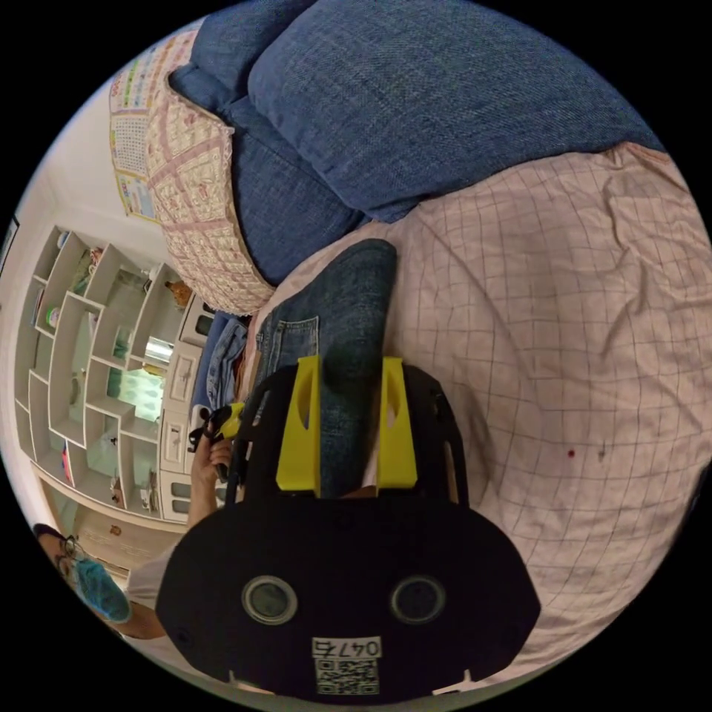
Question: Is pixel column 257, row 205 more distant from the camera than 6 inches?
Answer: yep

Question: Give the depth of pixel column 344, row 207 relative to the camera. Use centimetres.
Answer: about 38.3 centimetres

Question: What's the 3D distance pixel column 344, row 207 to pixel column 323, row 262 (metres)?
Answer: about 0.136 metres

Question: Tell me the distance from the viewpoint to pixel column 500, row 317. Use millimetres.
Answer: about 163 millimetres

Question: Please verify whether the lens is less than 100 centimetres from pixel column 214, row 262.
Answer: yep

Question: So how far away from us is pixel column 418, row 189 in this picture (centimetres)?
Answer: about 23.7 centimetres

